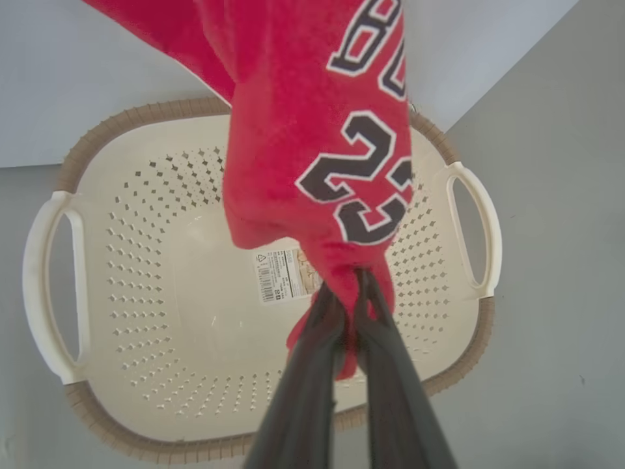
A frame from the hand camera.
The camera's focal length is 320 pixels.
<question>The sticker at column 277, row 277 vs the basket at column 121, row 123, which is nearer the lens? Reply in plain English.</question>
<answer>Comparing the sticker at column 277, row 277 and the basket at column 121, row 123, the smaller distance from the camera belongs to the basket.</answer>
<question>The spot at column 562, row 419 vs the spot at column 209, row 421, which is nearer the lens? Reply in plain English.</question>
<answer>Comparing the spot at column 562, row 419 and the spot at column 209, row 421, the smaller distance from the camera belongs to the spot at column 209, row 421.</answer>
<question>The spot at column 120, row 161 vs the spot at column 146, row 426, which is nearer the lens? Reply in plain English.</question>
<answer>Comparing the spot at column 120, row 161 and the spot at column 146, row 426, the smaller distance from the camera belongs to the spot at column 146, row 426.</answer>
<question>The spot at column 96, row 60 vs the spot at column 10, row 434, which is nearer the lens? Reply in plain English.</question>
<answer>Comparing the spot at column 96, row 60 and the spot at column 10, row 434, the smaller distance from the camera belongs to the spot at column 96, row 60.</answer>
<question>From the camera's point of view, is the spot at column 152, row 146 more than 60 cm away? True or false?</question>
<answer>false</answer>
